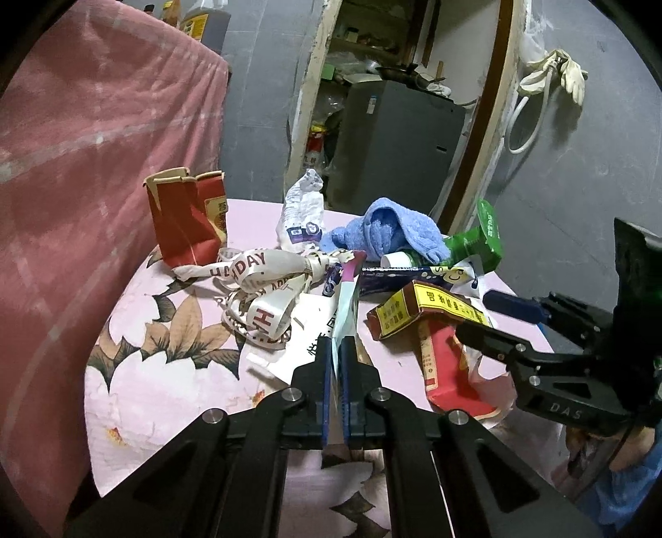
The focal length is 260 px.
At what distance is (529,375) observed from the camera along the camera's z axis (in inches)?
3.77

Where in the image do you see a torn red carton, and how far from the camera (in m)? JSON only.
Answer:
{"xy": [186, 219], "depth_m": 0.163}

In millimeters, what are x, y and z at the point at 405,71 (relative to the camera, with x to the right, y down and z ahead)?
(378, -1071, 943)

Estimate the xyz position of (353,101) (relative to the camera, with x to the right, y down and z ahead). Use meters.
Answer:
(0.119, -1.003, 1.176)

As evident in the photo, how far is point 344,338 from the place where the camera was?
4.53 inches

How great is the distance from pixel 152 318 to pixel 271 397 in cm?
13.0

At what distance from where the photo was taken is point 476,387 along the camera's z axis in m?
0.146

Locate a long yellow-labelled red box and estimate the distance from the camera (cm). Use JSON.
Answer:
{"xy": [430, 311], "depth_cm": 14.8}

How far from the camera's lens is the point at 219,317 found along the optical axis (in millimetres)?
168

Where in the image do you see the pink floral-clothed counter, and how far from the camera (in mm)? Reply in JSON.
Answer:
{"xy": [165, 372], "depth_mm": 120}

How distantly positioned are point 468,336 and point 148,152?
35.2 centimetres

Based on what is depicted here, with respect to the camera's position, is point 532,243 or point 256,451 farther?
point 532,243

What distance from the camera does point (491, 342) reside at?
129mm

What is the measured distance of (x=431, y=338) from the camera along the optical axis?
169mm

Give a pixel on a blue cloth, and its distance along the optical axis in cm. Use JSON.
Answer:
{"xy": [397, 231], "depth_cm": 24.1}

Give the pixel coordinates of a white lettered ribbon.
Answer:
(264, 290)

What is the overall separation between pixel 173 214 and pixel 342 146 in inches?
55.64

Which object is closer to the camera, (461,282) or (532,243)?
(461,282)

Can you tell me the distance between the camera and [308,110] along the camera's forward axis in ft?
2.001

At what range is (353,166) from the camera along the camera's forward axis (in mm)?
1209

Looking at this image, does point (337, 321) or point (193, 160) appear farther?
point (193, 160)

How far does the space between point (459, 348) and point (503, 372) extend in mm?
67
